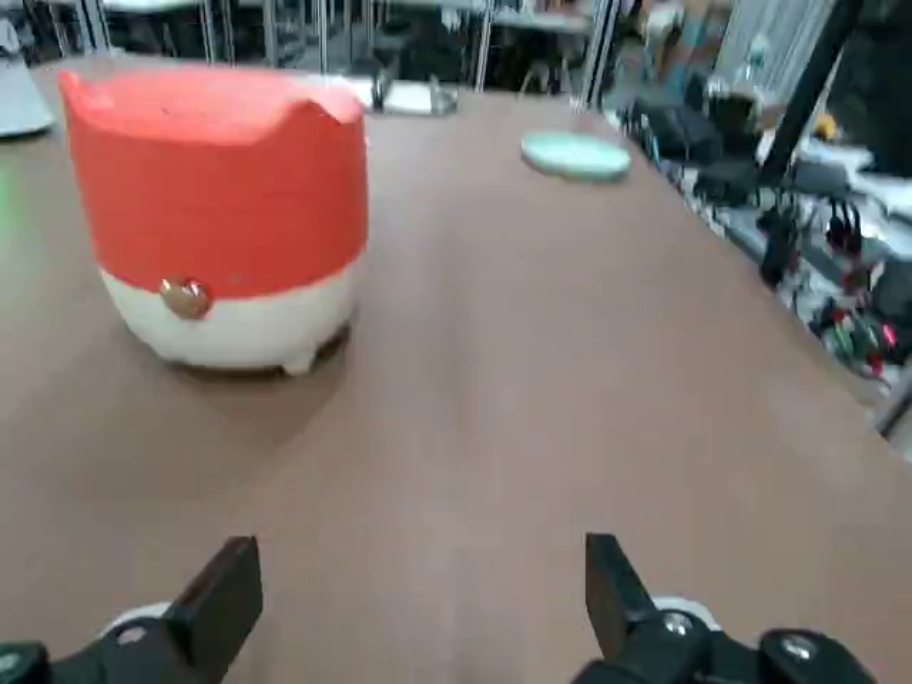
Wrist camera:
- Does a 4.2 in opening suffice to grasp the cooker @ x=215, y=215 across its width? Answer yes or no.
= No
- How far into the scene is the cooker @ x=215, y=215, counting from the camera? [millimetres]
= 302
